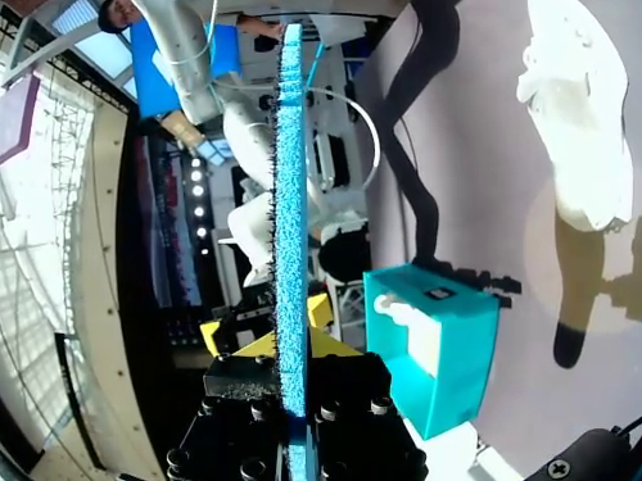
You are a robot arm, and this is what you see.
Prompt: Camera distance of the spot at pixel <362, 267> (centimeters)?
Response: 188.5 centimeters from the camera.

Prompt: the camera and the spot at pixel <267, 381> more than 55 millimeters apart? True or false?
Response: True

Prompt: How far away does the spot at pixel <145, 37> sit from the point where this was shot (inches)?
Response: It's about 38.7 inches away.

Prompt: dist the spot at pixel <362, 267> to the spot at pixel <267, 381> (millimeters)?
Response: It comes to 1842 millimeters.

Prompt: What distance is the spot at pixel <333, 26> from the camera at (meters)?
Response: Depth: 1.626 meters.

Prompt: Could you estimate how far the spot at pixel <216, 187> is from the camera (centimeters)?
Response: Looks like 573.8 centimeters.

